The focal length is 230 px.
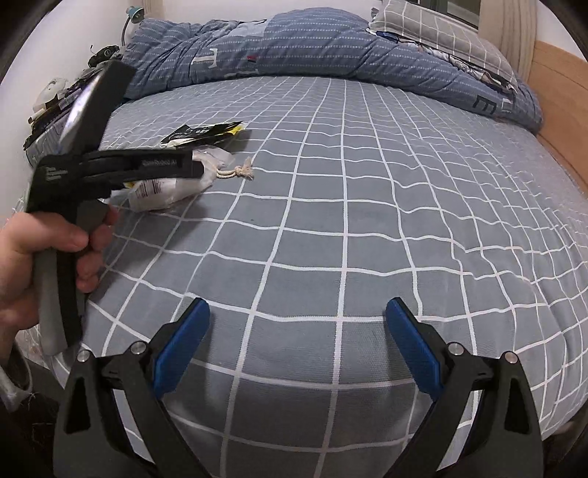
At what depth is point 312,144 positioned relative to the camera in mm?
278

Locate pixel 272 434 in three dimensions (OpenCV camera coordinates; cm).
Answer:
(-1.3, 9.4, 8.2)

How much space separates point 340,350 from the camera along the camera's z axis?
11.3 cm

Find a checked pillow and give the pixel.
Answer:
(441,30)

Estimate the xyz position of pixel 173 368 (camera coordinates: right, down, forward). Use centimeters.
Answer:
(-4.8, 4.8, 6.8)

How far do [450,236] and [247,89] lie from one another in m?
0.669

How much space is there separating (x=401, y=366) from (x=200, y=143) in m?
0.293

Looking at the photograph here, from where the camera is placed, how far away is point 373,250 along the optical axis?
0.532 ft

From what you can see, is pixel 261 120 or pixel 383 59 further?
pixel 383 59

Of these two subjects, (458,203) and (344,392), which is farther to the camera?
(458,203)

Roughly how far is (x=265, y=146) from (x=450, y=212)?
0.233 metres

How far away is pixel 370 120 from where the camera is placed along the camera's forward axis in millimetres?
358

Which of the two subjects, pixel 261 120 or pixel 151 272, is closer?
pixel 151 272

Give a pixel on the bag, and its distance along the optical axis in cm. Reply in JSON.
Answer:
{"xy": [161, 189], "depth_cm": 18.8}

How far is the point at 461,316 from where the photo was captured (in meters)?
0.120

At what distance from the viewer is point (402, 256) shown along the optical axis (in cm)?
15.7

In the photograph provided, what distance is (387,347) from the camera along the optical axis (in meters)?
0.112

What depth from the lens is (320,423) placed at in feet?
0.281

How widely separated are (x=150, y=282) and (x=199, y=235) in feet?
0.186
